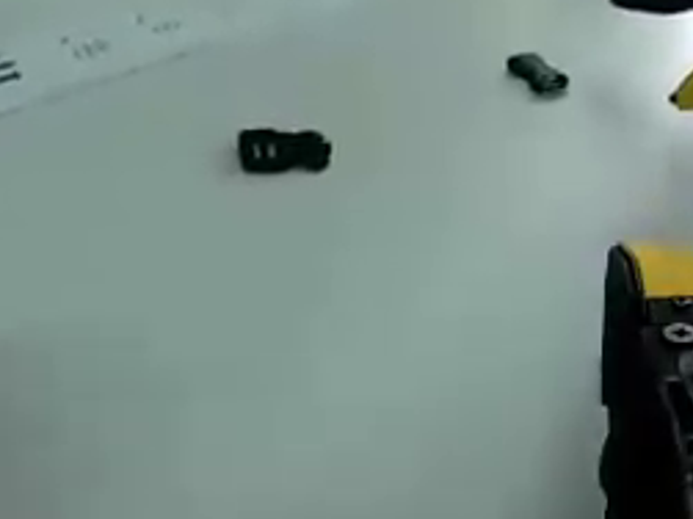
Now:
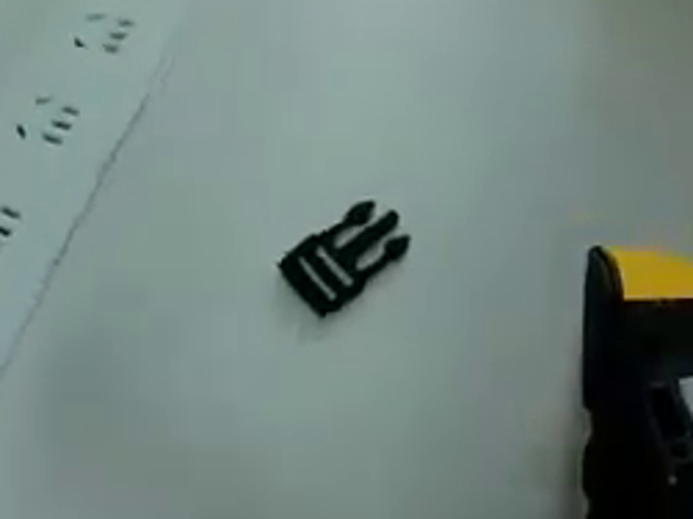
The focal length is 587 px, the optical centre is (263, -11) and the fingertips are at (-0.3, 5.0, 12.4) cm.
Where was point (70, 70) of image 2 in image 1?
[120, 28]
